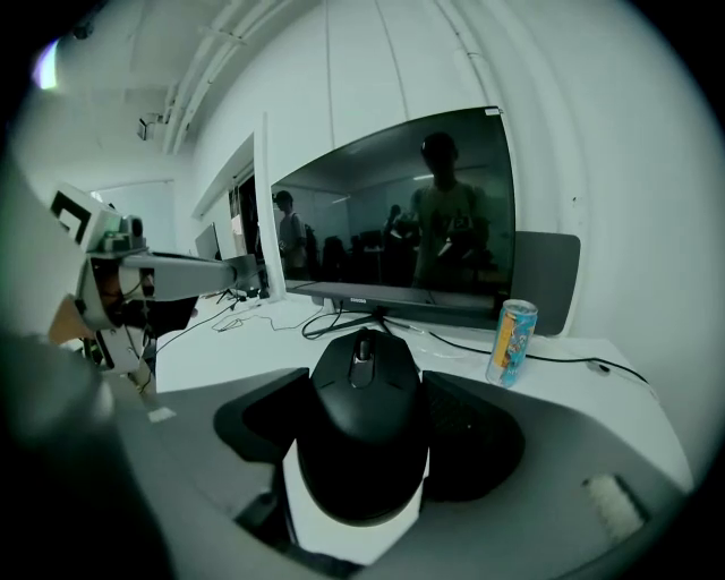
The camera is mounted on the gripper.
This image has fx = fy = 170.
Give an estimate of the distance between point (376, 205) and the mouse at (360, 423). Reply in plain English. From point (376, 205) to the mouse at (360, 423) it is 334 millimetres.
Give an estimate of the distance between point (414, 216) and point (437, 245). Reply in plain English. From point (414, 216) to point (437, 245) it is 65 millimetres.
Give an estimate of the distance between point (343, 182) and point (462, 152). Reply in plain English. From point (343, 182) to point (462, 152) it is 238 millimetres.
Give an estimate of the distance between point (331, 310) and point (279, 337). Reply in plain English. From point (331, 310) to point (279, 337) it is 201 millimetres.
